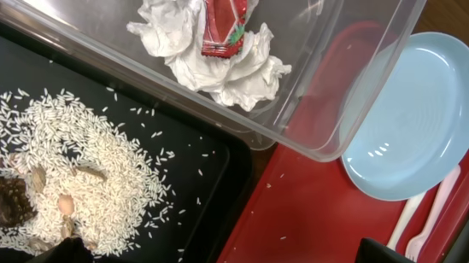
Would the tool's pointing direction hit within 1.2 in of the wrapper? Return a boolean. -> false
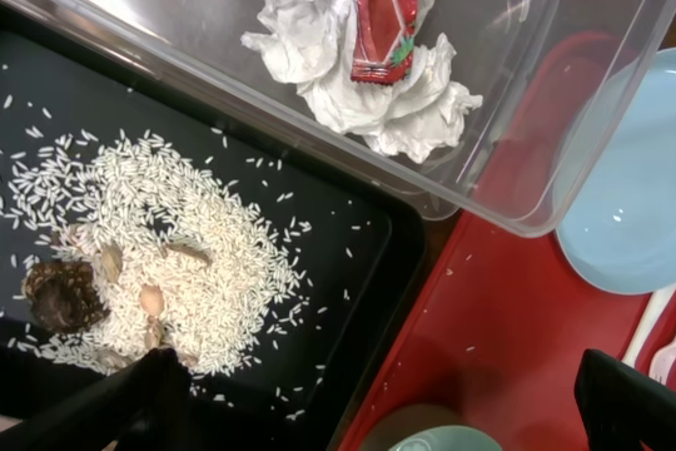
Would the tool's pointing direction hit within 1 in of the red-and-white wrapper? Return a boolean. -> false
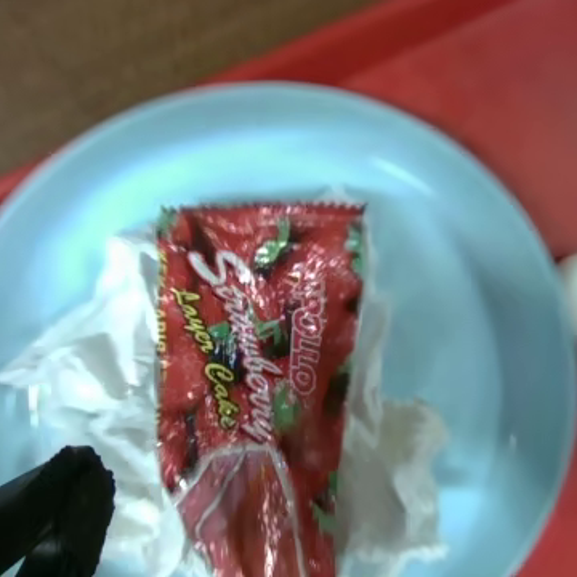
Would the tool's pointing direction hit within 2 in of the red-and-white wrapper at (254, 369)? Return a boolean. -> true
